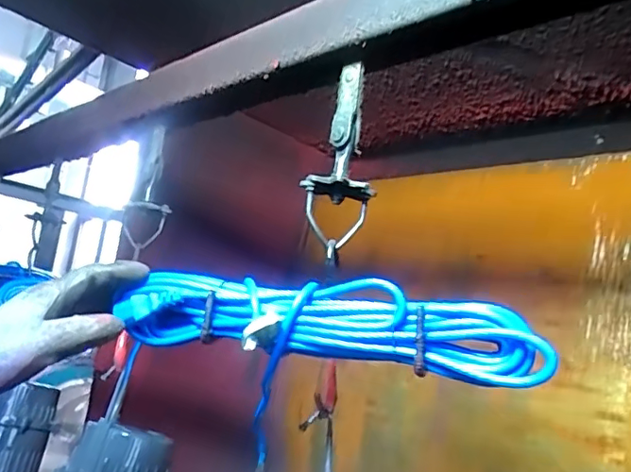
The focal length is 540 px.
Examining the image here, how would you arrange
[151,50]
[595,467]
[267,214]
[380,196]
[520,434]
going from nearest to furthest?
[595,467] → [520,434] → [151,50] → [380,196] → [267,214]

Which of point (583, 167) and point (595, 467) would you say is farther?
point (583, 167)

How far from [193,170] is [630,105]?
1.121 meters

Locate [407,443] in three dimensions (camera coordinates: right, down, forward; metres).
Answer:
(0.221, 0.497, 1.299)

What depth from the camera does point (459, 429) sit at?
1.214 metres

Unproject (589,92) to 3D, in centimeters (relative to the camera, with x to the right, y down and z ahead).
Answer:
(58.0, -30.3, 114.5)

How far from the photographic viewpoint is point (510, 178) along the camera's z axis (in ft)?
4.127

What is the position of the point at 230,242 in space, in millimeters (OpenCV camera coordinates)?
(-220, 16, 1411)

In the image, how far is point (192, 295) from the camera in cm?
49.2

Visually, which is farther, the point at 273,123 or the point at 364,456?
the point at 273,123

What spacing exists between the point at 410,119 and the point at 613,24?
22.84 inches

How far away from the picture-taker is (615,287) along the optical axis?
1.071 meters

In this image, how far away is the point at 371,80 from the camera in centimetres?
126.4

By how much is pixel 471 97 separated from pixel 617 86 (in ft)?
0.978

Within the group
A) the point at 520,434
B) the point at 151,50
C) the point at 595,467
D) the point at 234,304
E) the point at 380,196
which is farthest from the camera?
the point at 380,196

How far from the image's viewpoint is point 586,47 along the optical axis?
39.06 inches

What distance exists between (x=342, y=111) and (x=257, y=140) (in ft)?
3.277

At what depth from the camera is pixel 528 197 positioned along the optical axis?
48.13 inches

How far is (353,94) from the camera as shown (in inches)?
23.01

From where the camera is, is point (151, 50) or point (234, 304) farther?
point (151, 50)

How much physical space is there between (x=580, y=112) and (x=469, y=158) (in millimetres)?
383

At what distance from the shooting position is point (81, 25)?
1216mm

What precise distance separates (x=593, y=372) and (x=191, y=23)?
3.556 feet
